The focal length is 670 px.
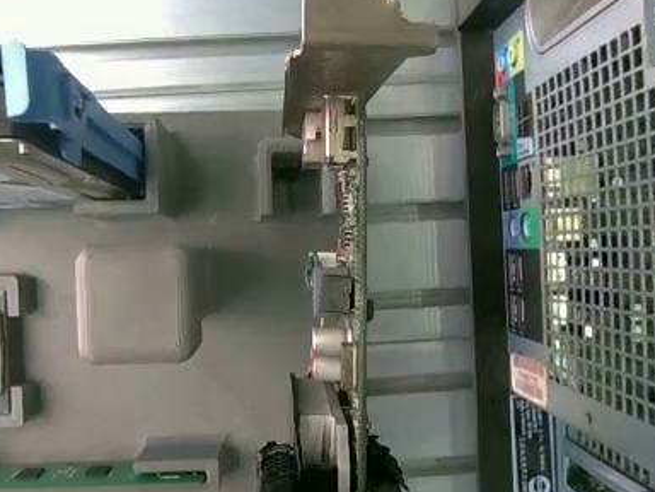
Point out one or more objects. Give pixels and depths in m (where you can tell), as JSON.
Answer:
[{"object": "card", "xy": [343, 332]}, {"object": "silver metal bracket", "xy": [343, 33], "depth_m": 0.120}, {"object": "tray", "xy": [197, 417], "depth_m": 0.302}]

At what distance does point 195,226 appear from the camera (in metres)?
0.303

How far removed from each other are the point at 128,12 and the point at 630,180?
0.227 m

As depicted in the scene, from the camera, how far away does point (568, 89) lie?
0.779 ft

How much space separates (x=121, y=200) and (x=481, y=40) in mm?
170

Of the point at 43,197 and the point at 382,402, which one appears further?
the point at 382,402

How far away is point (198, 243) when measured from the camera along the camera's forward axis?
0.303 metres

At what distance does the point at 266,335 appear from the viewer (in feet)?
1.003

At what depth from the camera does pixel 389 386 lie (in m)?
0.315

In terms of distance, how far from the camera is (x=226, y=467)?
0.303 m

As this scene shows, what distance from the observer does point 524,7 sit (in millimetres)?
268

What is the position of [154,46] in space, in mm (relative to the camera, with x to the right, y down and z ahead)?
(-80, -91, 308)

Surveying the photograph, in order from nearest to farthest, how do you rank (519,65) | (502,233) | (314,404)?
1. (314,404)
2. (519,65)
3. (502,233)

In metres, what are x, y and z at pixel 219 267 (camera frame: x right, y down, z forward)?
(-0.049, 0.010, 0.304)

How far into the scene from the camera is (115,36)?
30.7cm

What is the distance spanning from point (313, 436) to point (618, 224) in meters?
0.121

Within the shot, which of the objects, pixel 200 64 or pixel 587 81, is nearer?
pixel 587 81

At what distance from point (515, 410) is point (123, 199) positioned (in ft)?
0.630
